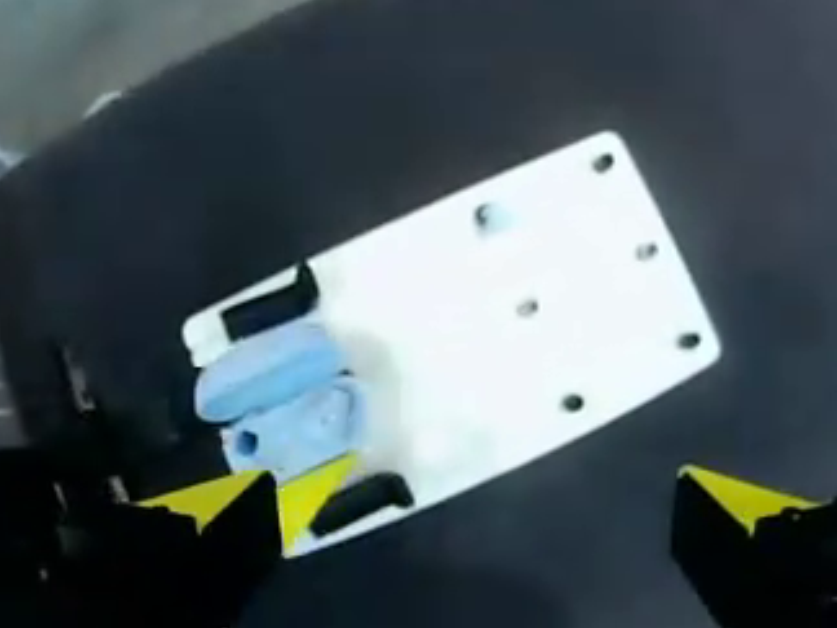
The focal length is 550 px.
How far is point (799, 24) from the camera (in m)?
0.360
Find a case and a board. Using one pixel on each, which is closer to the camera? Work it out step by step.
Case: pixel (280, 396), depth ≈ 15.0 cm
Board: pixel (484, 308), depth ≈ 31.0 cm
Comparison: 15.0 < 31.0
Closer: case
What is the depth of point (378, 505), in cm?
27.8
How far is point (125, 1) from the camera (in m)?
1.093
